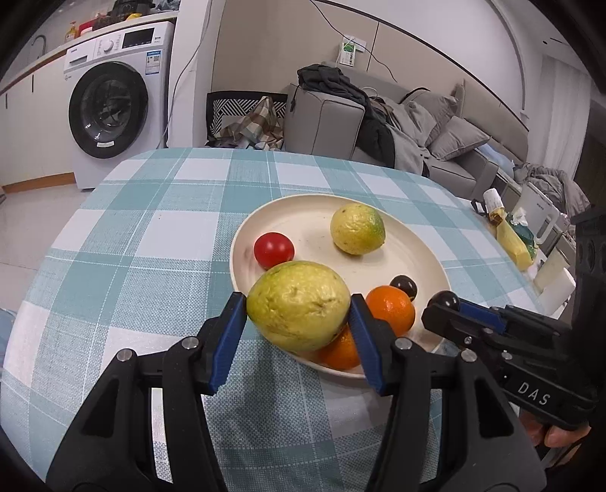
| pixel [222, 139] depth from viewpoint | 144 centimeters |
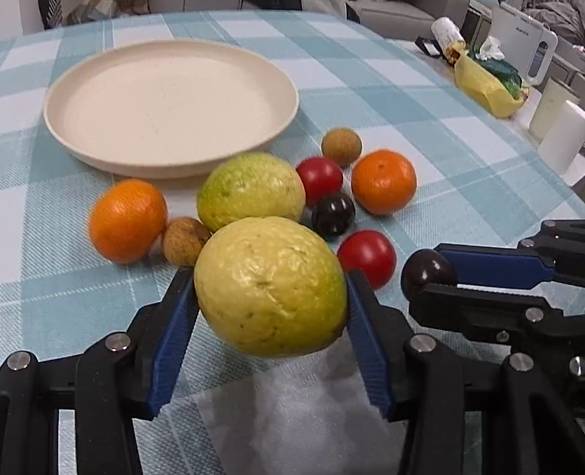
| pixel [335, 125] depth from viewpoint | 28 centimeters |
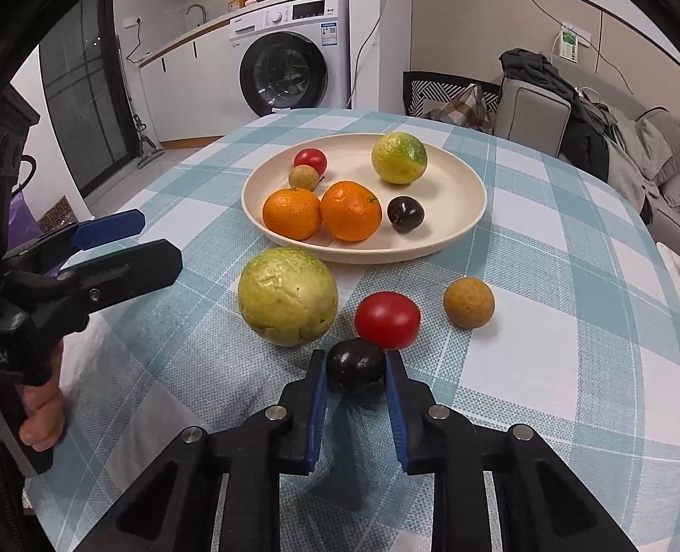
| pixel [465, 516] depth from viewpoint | 4 centimeters |
